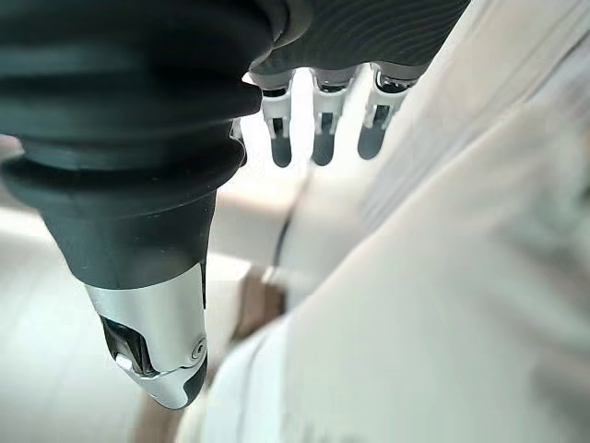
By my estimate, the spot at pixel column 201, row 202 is 2.4 inches from the camera.
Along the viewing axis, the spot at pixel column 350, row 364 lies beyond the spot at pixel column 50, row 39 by 16.6 inches.
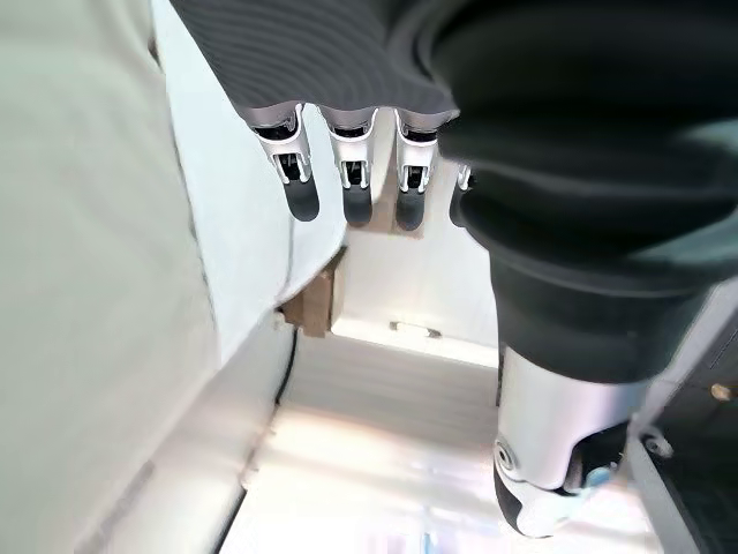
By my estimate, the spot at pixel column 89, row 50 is 12.7 inches from the camera.
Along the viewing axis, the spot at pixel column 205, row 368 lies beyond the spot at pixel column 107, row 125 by 12.8 inches.
